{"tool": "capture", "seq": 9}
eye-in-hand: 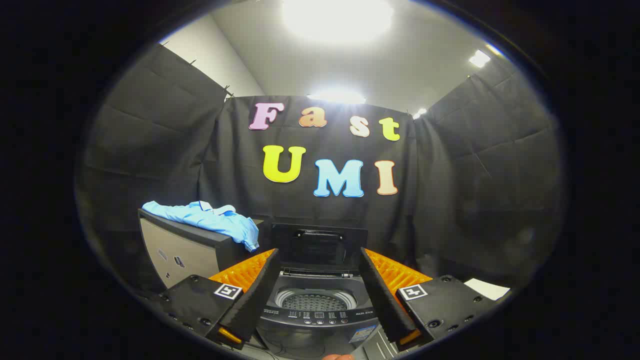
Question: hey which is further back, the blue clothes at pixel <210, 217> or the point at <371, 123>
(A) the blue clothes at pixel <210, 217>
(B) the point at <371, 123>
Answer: (B) the point at <371, 123>

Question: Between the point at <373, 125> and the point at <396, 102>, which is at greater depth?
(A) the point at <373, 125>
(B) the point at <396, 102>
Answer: (B) the point at <396, 102>

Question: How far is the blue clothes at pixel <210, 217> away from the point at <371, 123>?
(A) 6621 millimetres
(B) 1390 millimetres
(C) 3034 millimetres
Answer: (B) 1390 millimetres

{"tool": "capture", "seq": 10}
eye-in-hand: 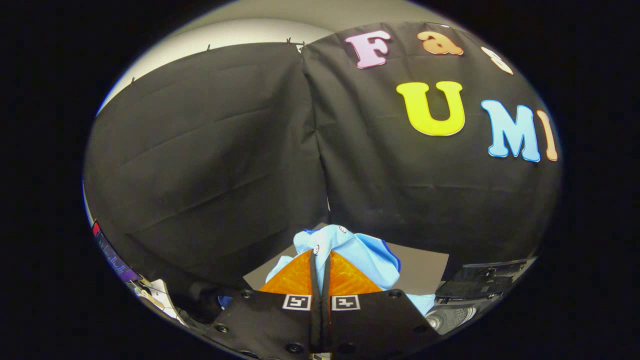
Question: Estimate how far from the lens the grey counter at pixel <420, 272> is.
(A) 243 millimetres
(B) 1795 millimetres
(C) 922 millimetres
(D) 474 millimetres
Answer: (A) 243 millimetres

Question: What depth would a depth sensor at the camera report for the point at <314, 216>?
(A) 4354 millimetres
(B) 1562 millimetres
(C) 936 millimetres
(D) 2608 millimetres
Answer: (C) 936 millimetres

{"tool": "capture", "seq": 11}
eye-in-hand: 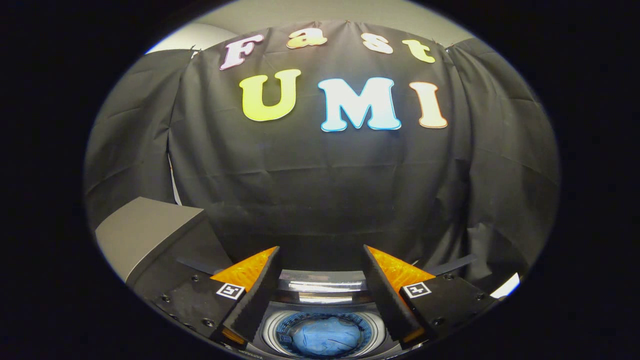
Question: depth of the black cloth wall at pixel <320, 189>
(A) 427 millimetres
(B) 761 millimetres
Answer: (B) 761 millimetres

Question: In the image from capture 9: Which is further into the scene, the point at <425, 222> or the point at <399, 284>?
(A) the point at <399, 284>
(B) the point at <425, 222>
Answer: (B) the point at <425, 222>

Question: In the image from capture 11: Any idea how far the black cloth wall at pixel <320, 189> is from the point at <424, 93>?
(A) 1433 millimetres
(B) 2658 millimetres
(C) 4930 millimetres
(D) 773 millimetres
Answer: (D) 773 millimetres

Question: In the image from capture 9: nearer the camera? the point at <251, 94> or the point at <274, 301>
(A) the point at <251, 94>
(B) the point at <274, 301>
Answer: (B) the point at <274, 301>

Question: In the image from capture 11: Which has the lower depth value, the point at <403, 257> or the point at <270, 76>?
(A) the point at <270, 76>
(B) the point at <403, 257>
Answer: (A) the point at <270, 76>

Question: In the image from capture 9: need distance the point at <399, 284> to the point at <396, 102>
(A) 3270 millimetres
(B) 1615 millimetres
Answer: (A) 3270 millimetres

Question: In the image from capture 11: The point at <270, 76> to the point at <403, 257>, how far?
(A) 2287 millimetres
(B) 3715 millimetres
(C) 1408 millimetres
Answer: (C) 1408 millimetres

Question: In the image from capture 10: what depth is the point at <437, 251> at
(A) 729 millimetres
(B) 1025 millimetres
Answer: (A) 729 millimetres

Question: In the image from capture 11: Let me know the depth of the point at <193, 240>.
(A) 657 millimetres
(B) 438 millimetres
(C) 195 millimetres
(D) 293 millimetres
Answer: (C) 195 millimetres

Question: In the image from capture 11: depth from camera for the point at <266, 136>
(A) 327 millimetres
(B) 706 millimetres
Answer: (B) 706 millimetres

